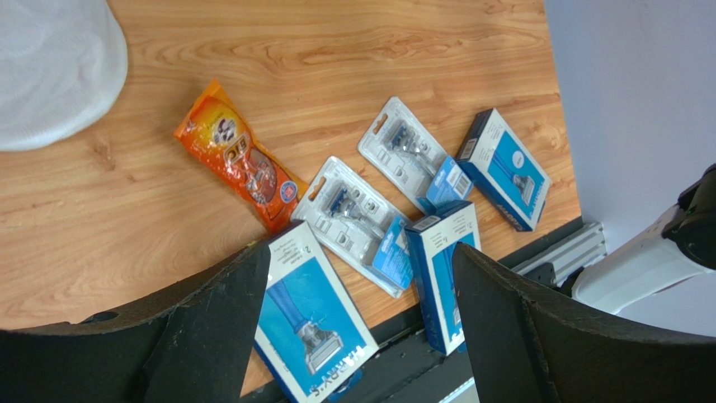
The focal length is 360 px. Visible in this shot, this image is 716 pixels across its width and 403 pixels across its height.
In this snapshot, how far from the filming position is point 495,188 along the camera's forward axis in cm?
56.6

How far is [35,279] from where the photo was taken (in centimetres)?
31.3

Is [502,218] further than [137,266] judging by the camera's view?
Yes

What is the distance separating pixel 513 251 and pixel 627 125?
0.338m

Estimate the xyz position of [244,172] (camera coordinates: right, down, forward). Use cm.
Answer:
(-12.3, -3.4, 37.5)

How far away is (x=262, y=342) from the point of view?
14.91 inches

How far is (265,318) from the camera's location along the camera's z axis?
383 millimetres

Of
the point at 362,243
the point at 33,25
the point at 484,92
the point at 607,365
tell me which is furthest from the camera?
the point at 484,92

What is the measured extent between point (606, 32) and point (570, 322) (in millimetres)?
797

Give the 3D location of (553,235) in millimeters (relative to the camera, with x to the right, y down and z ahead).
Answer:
(383, 62, 726)

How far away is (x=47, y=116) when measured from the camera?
28.5cm

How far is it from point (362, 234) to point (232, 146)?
0.200 m

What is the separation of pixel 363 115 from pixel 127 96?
0.270 m

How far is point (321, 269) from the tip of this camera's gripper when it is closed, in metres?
0.273

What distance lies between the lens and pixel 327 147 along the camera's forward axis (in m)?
0.461

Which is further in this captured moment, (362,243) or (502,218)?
(502,218)

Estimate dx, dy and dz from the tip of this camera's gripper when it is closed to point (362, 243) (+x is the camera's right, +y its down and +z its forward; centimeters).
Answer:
(0.0, 3.2, 33.0)

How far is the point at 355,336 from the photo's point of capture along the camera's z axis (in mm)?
435

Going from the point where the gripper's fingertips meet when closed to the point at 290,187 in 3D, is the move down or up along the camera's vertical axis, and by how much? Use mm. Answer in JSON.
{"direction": "up", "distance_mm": 39}

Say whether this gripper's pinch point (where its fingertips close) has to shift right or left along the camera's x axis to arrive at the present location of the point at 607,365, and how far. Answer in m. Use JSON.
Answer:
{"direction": "right", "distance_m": 0.038}

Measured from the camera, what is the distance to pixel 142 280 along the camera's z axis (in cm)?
35.4

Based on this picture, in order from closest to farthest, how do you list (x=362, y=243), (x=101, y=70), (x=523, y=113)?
(x=101, y=70) → (x=362, y=243) → (x=523, y=113)

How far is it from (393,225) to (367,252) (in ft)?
0.164

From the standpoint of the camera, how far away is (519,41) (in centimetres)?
67.0

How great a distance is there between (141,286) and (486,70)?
59.3cm

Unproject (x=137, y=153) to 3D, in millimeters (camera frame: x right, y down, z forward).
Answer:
(-222, -51, 354)

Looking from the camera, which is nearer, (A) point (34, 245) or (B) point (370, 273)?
(A) point (34, 245)
